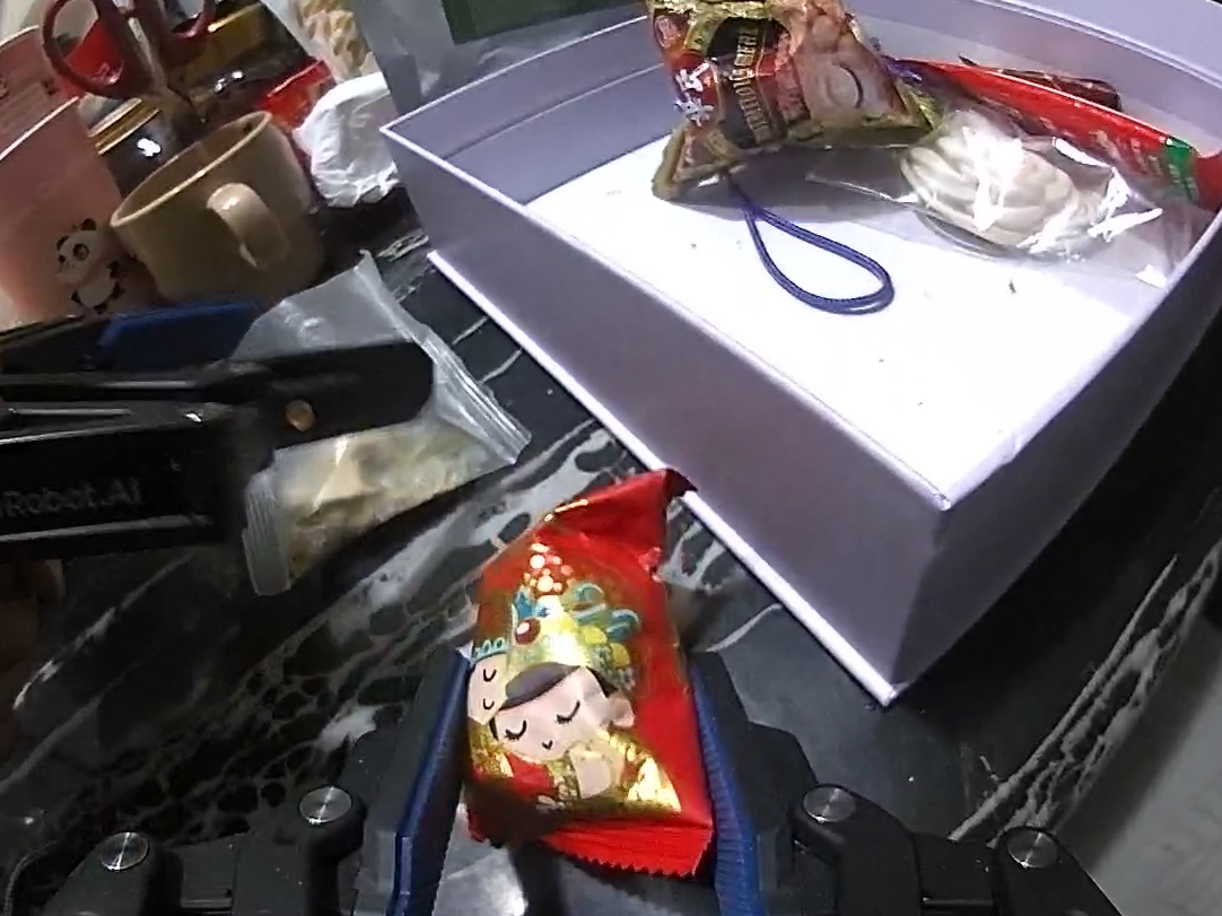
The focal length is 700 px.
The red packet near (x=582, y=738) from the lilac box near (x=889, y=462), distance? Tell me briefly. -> Roughly 54 millimeters.
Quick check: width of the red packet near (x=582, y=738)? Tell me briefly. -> Looks like 33 millimeters.
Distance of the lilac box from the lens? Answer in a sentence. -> The camera is 78 millimeters from the lilac box.
